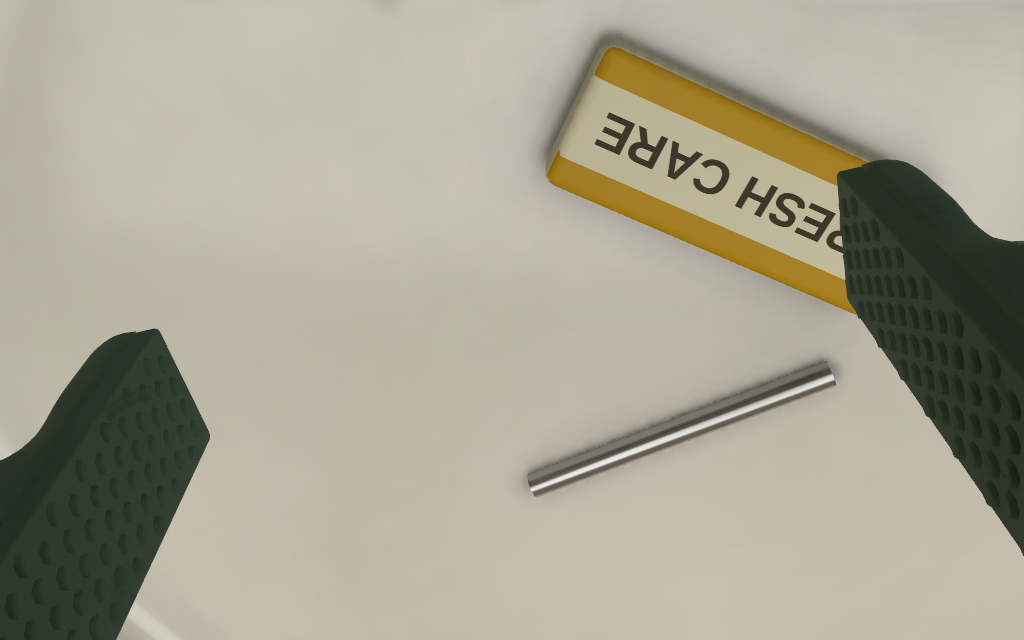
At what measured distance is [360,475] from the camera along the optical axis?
37.1cm

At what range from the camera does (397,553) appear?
0.39 m

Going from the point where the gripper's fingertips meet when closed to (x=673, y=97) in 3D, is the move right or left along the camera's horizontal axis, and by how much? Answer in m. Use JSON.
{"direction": "right", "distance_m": 0.050}

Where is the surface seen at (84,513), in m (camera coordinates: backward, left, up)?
(-0.117, 0.053, -0.024)

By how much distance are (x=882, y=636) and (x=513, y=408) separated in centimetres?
19.4

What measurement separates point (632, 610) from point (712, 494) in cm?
6.9

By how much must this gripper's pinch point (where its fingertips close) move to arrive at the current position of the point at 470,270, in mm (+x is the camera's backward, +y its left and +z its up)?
(-182, 13, 16)

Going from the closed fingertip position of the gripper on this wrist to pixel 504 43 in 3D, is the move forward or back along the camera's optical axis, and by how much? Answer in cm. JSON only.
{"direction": "forward", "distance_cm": 14.5}

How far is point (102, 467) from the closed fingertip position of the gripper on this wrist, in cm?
6.0

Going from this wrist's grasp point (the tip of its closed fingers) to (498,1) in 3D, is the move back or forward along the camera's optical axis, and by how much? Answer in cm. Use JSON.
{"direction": "forward", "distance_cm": 13.9}

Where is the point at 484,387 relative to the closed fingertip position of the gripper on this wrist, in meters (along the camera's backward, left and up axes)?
(-0.204, 0.008, -0.026)

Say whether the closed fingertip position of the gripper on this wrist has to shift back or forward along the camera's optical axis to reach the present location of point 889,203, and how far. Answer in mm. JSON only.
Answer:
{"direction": "back", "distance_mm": 24}

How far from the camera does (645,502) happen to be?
37.3 centimetres

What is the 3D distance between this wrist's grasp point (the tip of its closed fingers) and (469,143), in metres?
0.17

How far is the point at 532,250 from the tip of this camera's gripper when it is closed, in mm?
179

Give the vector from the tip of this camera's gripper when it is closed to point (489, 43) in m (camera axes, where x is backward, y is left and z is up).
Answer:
(-0.145, 0.005, 0.085)

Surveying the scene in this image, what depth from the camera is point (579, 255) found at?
32.4 centimetres

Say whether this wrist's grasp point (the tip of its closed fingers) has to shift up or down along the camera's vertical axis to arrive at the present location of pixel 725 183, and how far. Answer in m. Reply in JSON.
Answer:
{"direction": "up", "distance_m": 0.042}

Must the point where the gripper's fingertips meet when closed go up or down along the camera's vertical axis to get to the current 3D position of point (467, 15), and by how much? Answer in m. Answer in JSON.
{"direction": "up", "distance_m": 0.092}

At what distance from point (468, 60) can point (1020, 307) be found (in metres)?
0.23
